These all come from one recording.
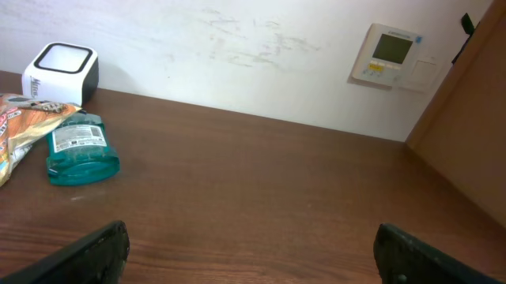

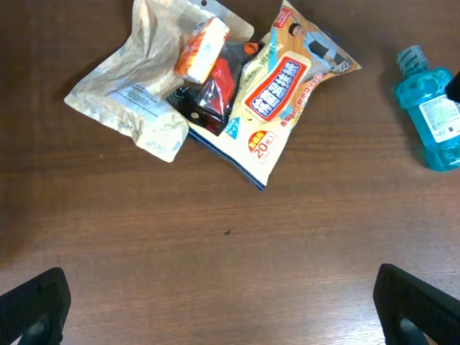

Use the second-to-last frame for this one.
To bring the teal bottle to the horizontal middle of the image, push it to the right.
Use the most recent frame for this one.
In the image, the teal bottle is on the right.
